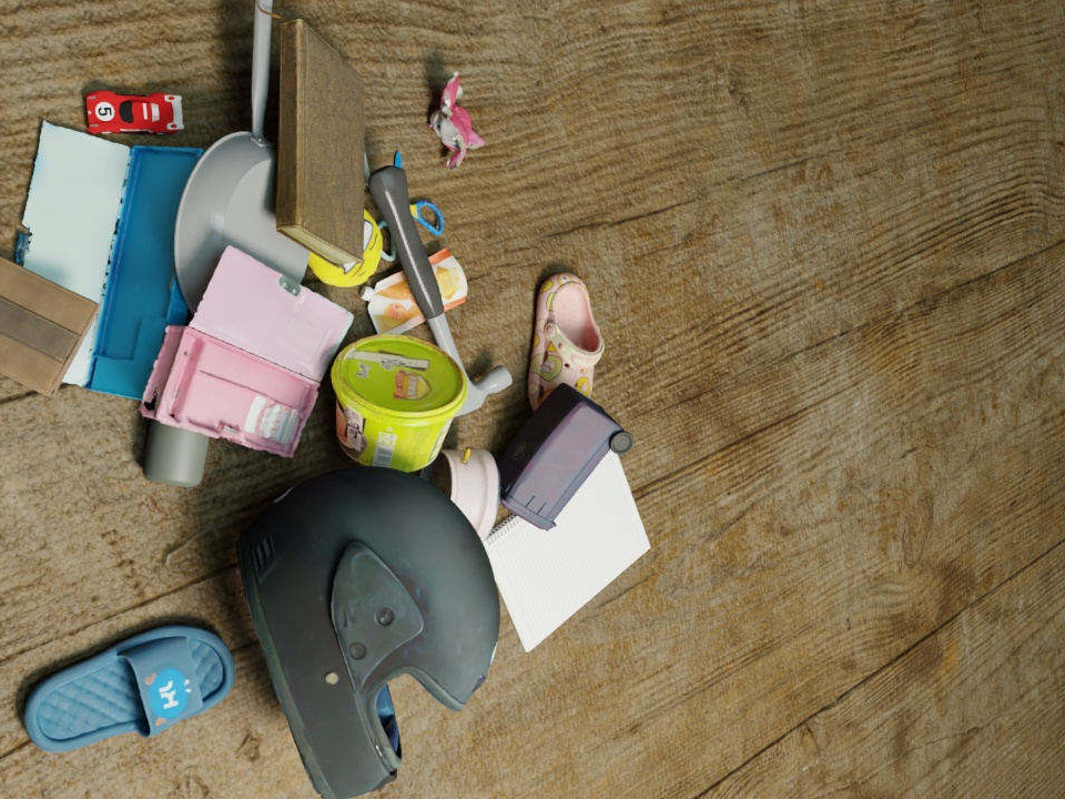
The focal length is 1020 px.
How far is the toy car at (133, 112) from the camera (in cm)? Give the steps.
Edge pixels: (86, 113), (182, 111)
Real size: about 9.4 cm
Size in the image = sqrt((182 - 86)^2 + (113 - 111)^2) = 96 px
Depth = focal length * real size / size in the image = 1020 * 9.4 / 96 = 99.9 cm
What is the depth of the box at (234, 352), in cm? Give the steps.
Edge pixels: (279, 273), (207, 437)
Real size: about 17.9 cm
Size in the image = sqrt((279 - 207)^2 + (437 - 273)^2) = 179 px
Depth = focal length * real size / size in the image = 1020 * 17.9 / 179 = 102.0 cm
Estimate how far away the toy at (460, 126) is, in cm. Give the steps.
Edge pixels: (452, 74), (480, 147)
Real size: about 9.0 cm
Size in the image = sqrt((480 - 452)^2 + (147 - 74)^2) = 78 px
Depth = focal length * real size / size in the image = 1020 * 9.0 / 78 = 117.7 cm
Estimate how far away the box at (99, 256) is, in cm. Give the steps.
Edge pixels: (108, 140), (108, 393)
Real size: about 24.4 cm
Size in the image = 393 - 140 = 253 px
Depth = focal length * real size / size in the image = 1020 * 24.4 / 253 = 98.4 cm
